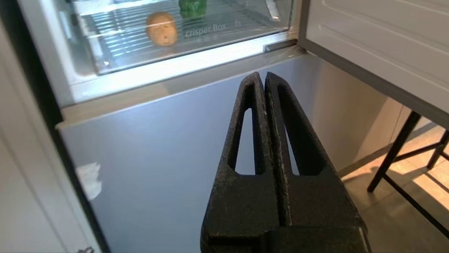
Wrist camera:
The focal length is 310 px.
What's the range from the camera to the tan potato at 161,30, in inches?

24.5 inches

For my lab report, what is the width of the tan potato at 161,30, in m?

0.060 metres

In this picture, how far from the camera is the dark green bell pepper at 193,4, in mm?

639 millimetres

